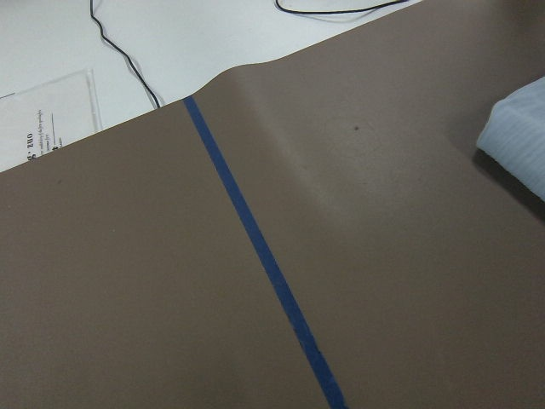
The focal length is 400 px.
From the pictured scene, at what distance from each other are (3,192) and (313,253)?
0.926 ft

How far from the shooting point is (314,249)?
29.6cm

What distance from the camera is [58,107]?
551 mm

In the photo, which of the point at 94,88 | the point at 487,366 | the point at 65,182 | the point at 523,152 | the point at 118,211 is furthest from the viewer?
the point at 94,88

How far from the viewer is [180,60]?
57.8cm

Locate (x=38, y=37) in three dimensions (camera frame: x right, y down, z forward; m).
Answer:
(-0.380, -0.274, 0.640)

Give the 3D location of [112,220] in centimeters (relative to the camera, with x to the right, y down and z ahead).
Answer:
(-13.2, 1.1, 32.8)

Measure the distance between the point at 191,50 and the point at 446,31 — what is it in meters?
0.355

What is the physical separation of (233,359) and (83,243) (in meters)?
0.157

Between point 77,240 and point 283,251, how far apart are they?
169 millimetres

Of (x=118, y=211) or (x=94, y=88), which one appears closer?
(x=118, y=211)

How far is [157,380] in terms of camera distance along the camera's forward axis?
0.262 m

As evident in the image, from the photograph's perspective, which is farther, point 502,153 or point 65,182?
point 65,182

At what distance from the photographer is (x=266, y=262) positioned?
0.966 feet

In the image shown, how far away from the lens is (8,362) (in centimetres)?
27.8

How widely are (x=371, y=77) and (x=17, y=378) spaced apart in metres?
0.378

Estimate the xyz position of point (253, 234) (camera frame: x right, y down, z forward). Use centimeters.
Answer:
(-1.5, 2.2, 30.7)

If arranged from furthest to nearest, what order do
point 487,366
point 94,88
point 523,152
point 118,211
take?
point 94,88 > point 118,211 > point 523,152 > point 487,366

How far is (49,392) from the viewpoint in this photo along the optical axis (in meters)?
0.265

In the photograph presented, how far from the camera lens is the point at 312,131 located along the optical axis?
352 mm

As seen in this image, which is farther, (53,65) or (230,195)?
(53,65)

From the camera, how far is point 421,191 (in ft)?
1.020
